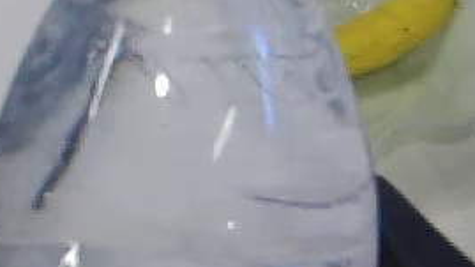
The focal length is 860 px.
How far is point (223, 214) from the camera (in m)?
0.093
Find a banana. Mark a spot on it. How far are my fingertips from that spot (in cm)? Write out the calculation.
Where the fingertips would meet: at (166, 202), depth ≈ 12.1 cm
Banana: at (389, 30), depth ≈ 57.1 cm
Ahead = object depth - fingertip depth = 57.1 - 12.1 = 45.0 cm
Right of the fingertips ≈ 14.3 cm
Down from the fingertips ≈ -1.8 cm
Distance = sqrt(ahead^2 + right^2 + down^2) = sqrt(45.0^2 + 14.3^2 + (-1.8)^2) = 47.3 cm
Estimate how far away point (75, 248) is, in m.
0.095
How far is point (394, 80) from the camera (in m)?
0.590
